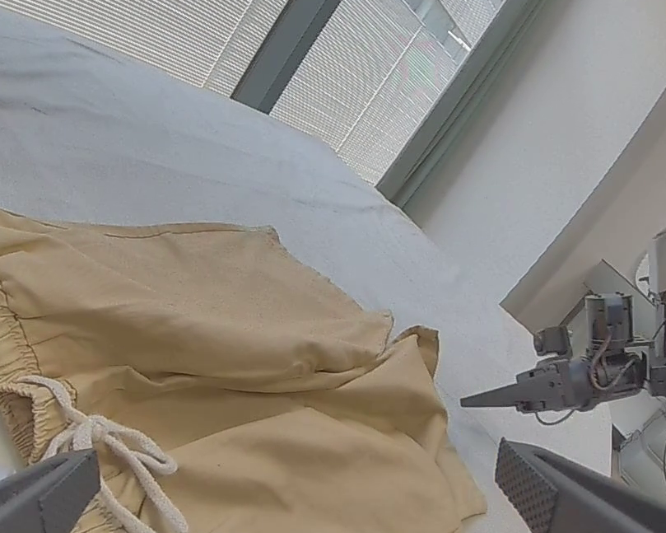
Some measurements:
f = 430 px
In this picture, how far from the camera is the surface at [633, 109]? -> about 1689 millimeters
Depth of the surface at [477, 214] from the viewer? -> about 2143 millimeters
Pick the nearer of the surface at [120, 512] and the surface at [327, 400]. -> the surface at [120, 512]
